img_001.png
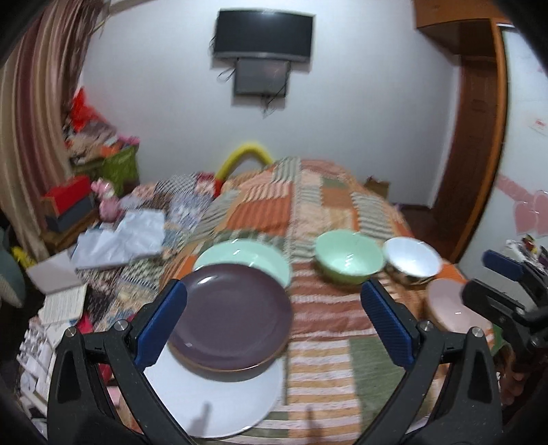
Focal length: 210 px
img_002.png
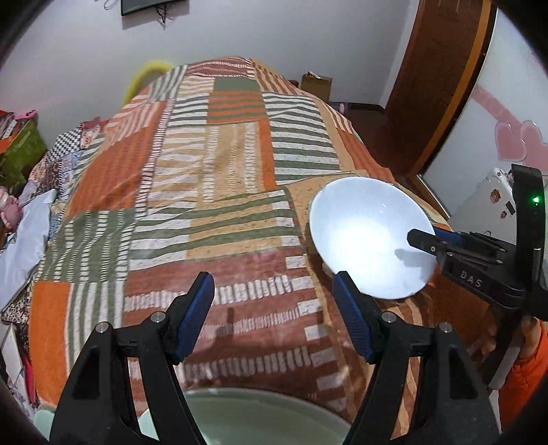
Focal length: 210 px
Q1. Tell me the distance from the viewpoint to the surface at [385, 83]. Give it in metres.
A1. 1.623

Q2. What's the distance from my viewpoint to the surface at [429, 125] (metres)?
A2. 1.362

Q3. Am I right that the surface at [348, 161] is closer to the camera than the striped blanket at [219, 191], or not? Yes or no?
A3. no

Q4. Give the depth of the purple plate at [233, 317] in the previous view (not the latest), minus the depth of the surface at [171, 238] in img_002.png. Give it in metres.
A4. 0.064

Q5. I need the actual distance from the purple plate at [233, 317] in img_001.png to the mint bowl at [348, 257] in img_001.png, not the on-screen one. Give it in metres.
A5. 0.279

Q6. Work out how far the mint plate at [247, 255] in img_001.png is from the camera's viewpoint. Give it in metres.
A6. 0.441

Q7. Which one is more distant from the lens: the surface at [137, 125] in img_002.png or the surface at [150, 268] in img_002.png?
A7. surface at [137, 125] in img_002.png

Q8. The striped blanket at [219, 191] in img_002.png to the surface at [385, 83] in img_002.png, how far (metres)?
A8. 2.282

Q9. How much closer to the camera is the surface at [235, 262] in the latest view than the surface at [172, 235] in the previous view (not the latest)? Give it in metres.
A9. 0.531

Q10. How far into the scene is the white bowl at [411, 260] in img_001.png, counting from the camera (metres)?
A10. 0.425

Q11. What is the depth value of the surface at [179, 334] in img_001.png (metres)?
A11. 0.241

